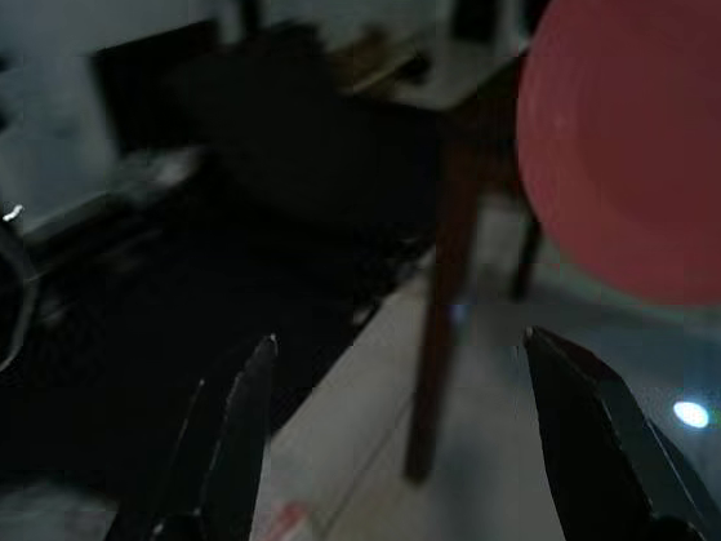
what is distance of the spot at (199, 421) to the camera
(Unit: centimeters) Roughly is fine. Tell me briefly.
The spot at (199, 421) is at a depth of 8 centimeters.

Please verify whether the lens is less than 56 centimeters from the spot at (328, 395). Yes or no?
no

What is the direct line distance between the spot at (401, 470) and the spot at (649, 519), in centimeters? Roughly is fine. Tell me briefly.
The 3D distance between the spot at (401, 470) and the spot at (649, 519) comes to 98 centimeters.

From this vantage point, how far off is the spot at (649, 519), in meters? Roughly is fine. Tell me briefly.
The distance from the camera to the spot at (649, 519) is 0.06 meters.

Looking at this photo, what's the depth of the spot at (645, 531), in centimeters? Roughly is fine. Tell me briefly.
The camera sees the spot at (645, 531) at a depth of 7 centimeters.

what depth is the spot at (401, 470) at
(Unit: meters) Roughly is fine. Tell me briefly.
Looking through the camera, the spot at (401, 470) is about 0.99 meters away.

